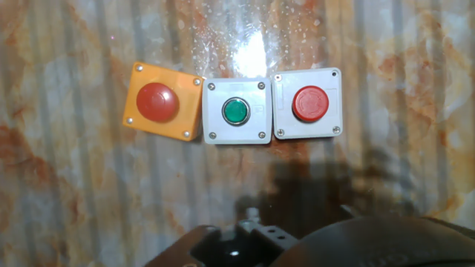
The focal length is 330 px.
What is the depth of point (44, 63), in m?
0.434
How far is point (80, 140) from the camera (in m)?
0.441
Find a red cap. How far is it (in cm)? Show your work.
Location: (310, 103)
Edges: (297, 116), (323, 91)
Apparent span = sqrt((323 - 297)^2 + (116 - 91)^2) = 36 px
Actual span: about 3.5 cm
Depth = focal length * actual span / apparent span = 330 * 3.5 / 36 = 32.1 cm
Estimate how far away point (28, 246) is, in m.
0.457
